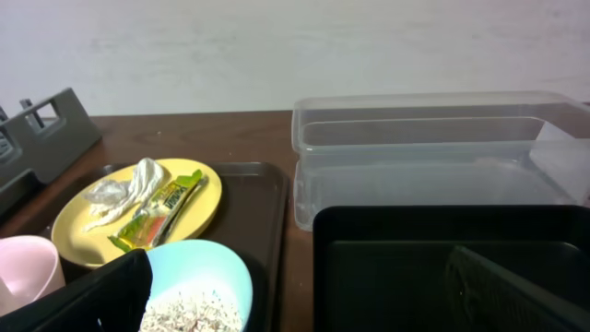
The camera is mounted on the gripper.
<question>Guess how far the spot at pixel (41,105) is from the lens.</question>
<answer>43.1cm.</answer>
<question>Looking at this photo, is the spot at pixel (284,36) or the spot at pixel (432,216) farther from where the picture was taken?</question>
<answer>The spot at pixel (284,36).</answer>
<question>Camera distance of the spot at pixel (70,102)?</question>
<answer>48.2cm.</answer>
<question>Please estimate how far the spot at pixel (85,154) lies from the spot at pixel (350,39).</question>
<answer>49.7cm.</answer>
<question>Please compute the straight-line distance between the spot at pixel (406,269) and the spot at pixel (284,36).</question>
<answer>42.9cm.</answer>
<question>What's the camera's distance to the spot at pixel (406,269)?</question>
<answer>27.6cm.</answer>
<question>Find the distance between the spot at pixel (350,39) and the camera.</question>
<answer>52.6cm.</answer>
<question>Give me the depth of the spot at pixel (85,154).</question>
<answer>50.0cm.</answer>
